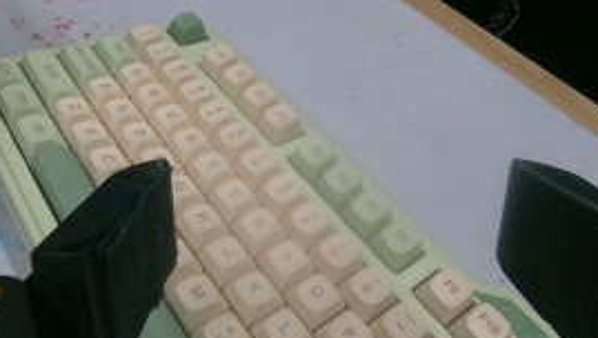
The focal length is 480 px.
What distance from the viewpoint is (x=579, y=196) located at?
81 mm

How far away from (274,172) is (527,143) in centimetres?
21.8

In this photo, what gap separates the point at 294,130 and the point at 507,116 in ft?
0.672

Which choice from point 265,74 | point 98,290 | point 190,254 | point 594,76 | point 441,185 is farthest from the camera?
point 594,76

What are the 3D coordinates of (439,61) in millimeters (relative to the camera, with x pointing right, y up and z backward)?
(118, 91, -409)

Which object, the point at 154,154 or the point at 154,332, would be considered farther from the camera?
the point at 154,154

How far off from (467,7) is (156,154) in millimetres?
1661

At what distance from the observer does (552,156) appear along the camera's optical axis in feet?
1.124

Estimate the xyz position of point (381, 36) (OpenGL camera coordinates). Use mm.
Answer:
(71, 114, -418)

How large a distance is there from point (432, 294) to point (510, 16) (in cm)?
184.4

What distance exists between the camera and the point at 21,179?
0.658ft

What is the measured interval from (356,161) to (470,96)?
0.463ft

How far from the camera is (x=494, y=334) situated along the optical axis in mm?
178

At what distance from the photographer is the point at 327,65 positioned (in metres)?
0.362

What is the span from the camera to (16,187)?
0.199 m

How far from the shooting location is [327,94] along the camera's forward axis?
0.335 meters

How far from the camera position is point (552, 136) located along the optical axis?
14.19 inches

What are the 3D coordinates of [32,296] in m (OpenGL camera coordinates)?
(-0.037, -0.018, -0.067)

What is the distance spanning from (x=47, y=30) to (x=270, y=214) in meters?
0.216

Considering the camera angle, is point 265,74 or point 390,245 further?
point 265,74

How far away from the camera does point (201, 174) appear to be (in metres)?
0.214

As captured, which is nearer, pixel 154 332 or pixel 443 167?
pixel 154 332

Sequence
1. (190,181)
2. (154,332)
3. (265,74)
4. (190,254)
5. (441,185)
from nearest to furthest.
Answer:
(154,332), (190,254), (190,181), (441,185), (265,74)
